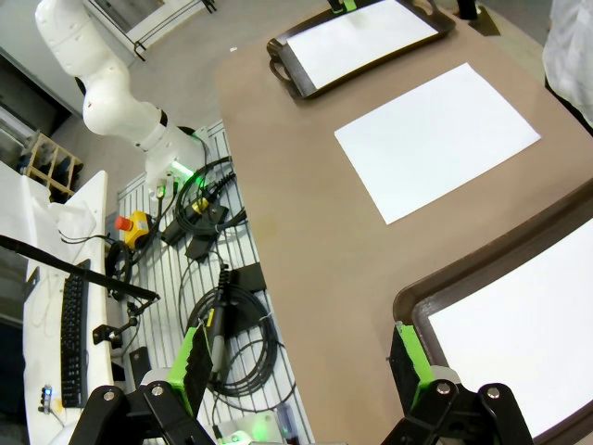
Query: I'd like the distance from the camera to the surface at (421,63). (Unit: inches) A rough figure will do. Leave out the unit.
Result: 23
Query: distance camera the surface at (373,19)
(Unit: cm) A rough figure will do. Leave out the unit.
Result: 68
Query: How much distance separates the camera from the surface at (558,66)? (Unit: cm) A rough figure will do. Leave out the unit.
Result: 50
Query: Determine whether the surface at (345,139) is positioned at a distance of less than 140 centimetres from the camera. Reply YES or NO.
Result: YES
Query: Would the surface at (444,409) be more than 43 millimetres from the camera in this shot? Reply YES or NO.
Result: YES
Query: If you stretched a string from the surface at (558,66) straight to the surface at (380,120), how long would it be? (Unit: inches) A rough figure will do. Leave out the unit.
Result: 18
